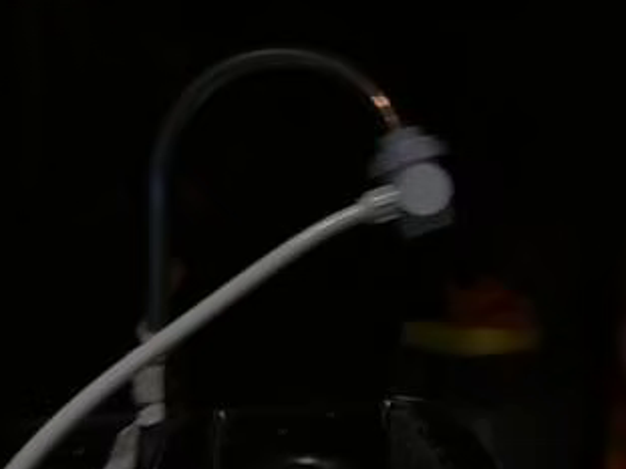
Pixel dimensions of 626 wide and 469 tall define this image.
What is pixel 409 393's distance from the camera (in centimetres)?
61.4

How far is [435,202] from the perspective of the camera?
0.47m

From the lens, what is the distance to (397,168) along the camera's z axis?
0.49 m

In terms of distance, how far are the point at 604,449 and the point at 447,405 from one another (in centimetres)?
11.4

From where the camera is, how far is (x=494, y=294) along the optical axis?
0.60m

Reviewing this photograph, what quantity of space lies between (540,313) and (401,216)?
20.3cm

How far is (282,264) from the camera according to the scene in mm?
457

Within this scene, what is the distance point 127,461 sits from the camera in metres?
0.51

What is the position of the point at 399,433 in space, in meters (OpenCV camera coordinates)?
(0.011, 0.025, 0.103)

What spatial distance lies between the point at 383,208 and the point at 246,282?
0.09 metres

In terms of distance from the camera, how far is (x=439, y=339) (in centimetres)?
60.1

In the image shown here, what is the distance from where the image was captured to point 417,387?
0.61 m

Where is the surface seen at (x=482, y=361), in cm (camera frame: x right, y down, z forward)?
(12.1, 9.0, 59.2)

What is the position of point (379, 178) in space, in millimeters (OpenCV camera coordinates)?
(40, -34, 505)

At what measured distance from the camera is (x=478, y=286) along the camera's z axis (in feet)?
1.99
